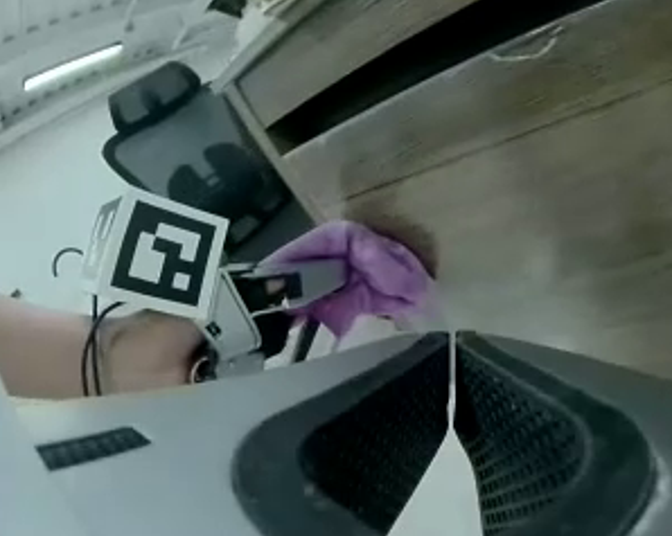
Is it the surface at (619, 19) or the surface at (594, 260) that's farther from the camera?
the surface at (594, 260)
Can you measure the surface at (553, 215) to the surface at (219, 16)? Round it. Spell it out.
five hundred fifty centimetres
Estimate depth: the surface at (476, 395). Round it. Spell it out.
ten centimetres
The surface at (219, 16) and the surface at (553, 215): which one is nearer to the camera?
the surface at (553, 215)
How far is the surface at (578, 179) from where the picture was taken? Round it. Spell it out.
eighteen centimetres
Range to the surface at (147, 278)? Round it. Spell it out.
twenty centimetres
